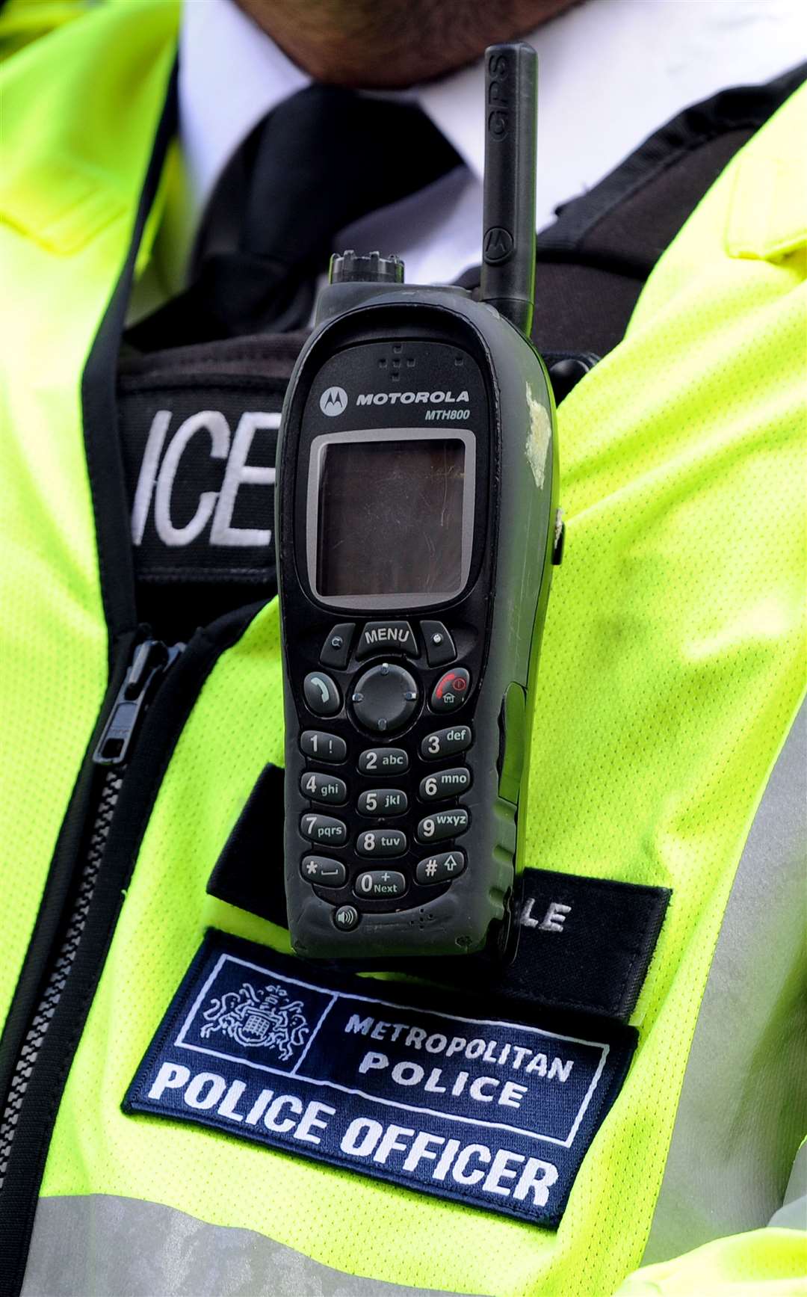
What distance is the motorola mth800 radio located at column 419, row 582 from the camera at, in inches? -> The depth of the motorola mth800 radio located at column 419, row 582 is 17.6 in.
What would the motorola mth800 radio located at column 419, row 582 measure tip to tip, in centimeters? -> The actual length of the motorola mth800 radio located at column 419, row 582 is close to 19.0 cm.
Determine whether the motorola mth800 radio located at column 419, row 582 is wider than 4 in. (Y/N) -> N
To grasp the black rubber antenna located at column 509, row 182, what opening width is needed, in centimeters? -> The true width of the black rubber antenna located at column 509, row 182 is 1.1 cm.
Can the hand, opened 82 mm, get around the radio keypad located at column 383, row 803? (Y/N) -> Y
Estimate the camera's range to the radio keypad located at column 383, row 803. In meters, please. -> The radio keypad located at column 383, row 803 appears at a camera distance of 0.441 m.
